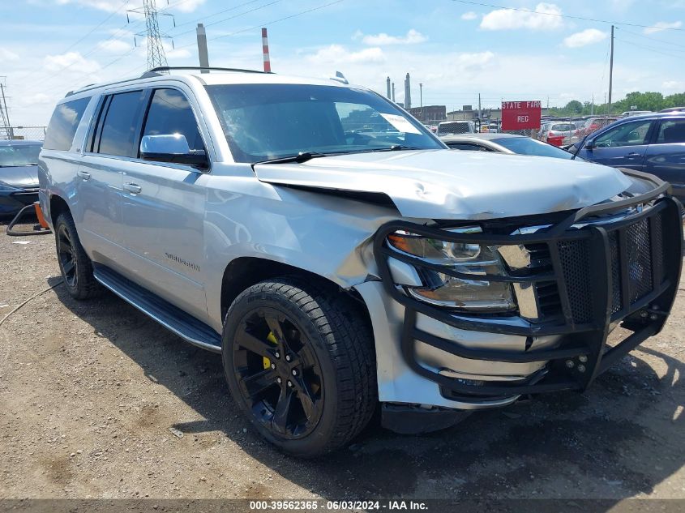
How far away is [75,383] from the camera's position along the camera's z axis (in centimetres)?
358

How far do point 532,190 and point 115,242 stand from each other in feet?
10.2

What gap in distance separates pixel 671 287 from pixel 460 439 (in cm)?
131

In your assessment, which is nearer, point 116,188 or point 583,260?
point 583,260

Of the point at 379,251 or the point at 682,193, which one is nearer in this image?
the point at 379,251

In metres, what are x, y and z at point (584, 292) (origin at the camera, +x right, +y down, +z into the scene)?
(0.96, 0.14, 2.13)

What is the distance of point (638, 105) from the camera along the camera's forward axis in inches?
2940

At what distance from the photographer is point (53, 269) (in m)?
6.67

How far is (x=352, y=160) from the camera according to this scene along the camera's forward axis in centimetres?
279

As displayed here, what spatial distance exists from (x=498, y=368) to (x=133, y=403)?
2259 millimetres

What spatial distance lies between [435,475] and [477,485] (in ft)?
0.64

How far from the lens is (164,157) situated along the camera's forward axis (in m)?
3.04

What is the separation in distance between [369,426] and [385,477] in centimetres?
44

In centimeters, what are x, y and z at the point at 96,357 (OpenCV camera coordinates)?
(-181, 75, 397)

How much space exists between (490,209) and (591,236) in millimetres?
419

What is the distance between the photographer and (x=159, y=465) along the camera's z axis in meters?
2.68

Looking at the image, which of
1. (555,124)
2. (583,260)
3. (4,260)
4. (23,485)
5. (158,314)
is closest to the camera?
(583,260)

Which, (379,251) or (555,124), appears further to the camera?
(555,124)

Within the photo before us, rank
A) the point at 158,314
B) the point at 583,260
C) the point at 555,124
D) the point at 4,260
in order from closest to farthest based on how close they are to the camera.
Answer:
the point at 583,260 → the point at 158,314 → the point at 4,260 → the point at 555,124

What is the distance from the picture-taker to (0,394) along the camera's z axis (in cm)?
349

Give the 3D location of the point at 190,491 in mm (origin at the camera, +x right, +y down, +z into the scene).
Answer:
(-704, 1086, 2488)

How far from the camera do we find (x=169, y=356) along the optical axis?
12.9 feet

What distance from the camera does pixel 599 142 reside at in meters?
9.30
